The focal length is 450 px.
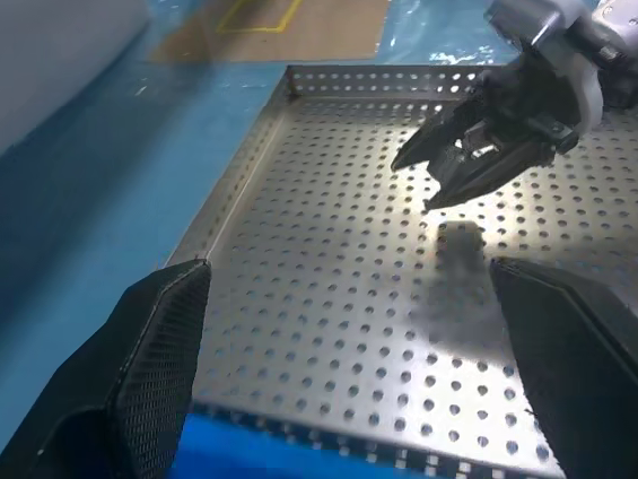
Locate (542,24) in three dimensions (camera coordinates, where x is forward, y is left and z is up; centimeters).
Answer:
(24.0, -12.1, 11.7)

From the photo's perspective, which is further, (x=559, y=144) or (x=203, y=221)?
(x=203, y=221)

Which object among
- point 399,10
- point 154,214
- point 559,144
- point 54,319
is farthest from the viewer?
point 399,10

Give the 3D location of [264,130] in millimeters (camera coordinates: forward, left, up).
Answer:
(473, 58, 117)

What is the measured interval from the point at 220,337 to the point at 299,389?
0.229 feet

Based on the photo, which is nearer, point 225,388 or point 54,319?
point 225,388

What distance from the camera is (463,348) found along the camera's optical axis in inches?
11.07

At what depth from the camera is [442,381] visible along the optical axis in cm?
26.9

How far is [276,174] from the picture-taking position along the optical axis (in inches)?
16.92

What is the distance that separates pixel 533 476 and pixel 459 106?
230 mm

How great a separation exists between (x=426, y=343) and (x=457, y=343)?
0.020 m

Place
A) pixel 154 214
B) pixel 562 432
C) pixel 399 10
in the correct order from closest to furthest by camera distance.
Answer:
pixel 562 432
pixel 154 214
pixel 399 10

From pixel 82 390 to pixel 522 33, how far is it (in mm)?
277

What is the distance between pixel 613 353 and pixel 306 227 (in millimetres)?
313

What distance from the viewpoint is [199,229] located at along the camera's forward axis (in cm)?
35.8

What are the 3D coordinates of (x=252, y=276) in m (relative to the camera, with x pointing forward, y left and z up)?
(0.342, 0.051, -0.029)

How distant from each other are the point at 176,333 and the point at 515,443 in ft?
0.742

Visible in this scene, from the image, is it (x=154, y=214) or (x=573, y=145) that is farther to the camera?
(x=154, y=214)

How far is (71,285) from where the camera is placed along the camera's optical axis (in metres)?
0.359

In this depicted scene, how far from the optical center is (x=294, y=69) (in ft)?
1.656

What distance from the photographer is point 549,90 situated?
10.87 inches

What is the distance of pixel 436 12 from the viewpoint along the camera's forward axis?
649mm

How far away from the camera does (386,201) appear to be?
0.385m
